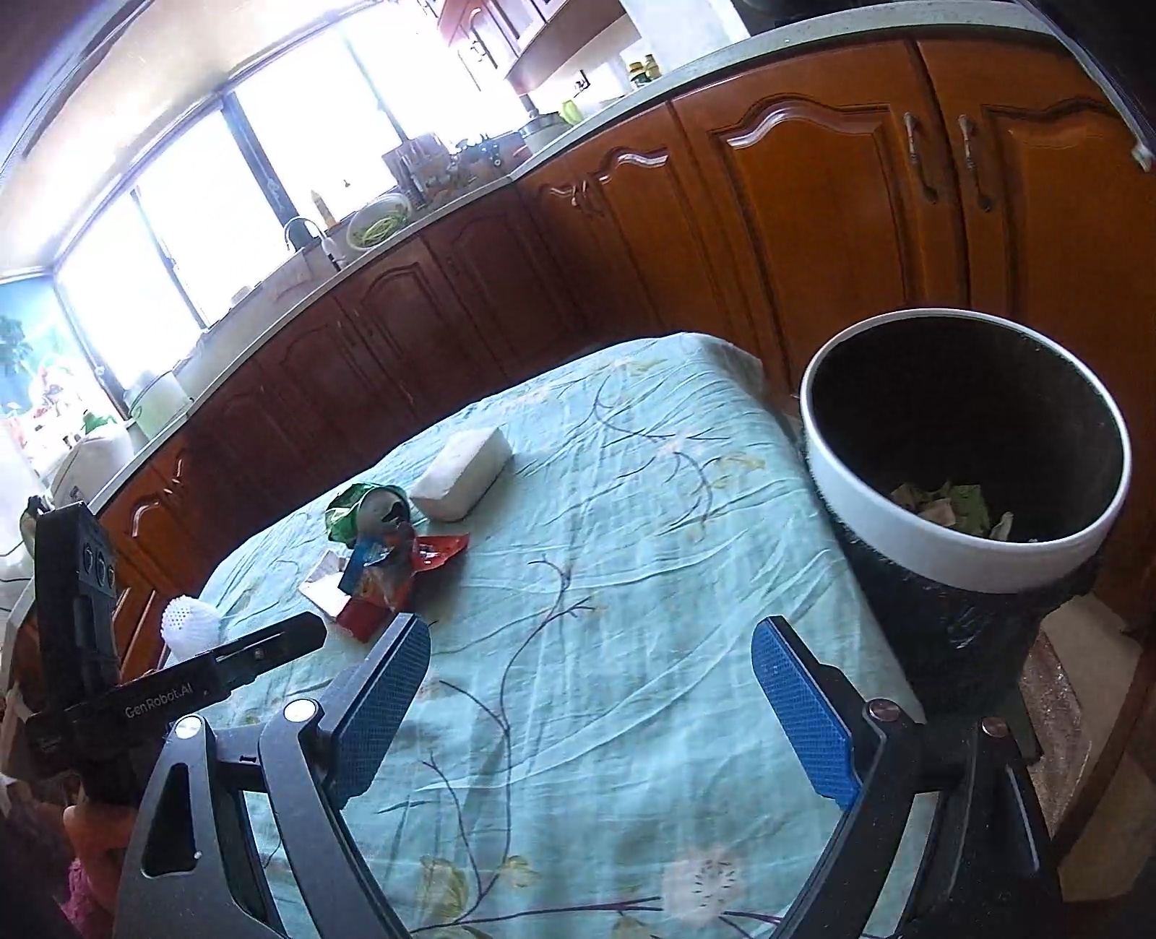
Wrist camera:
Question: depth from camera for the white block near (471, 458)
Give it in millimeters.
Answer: 320mm

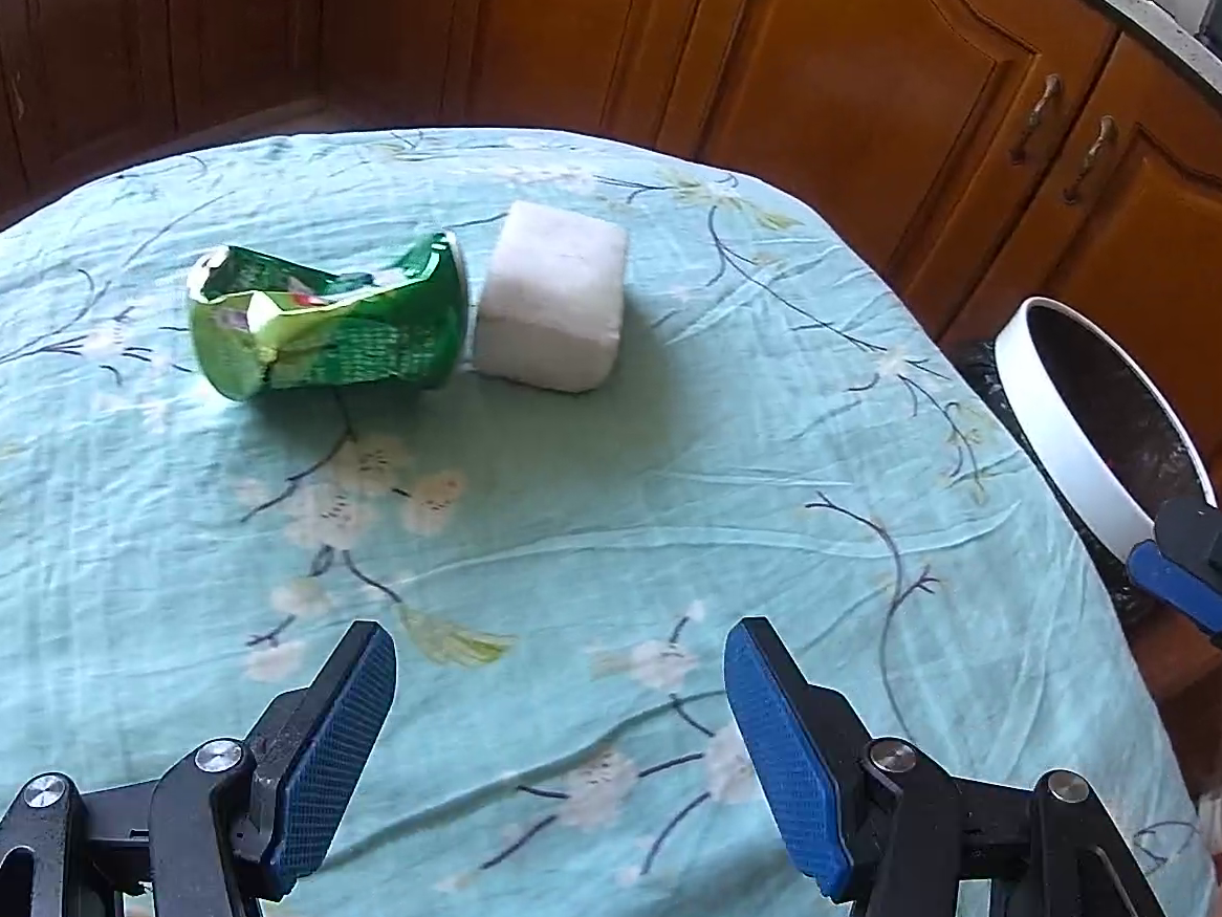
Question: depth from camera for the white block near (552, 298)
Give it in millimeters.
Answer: 212mm

